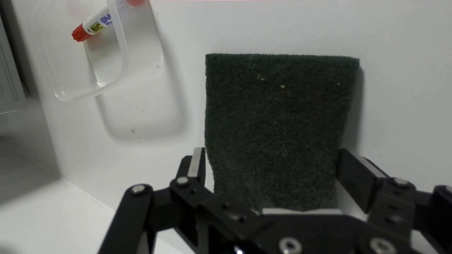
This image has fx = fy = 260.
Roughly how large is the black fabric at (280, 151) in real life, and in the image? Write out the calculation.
Physical size ≈ 12.3 cm
Endpoints: (279, 207), (282, 55)
Size in the image = √((282 − 279)² + (207 − 55)²) = 152 px
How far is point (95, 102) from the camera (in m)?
0.375
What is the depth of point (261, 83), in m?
0.199
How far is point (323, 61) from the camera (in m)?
0.171
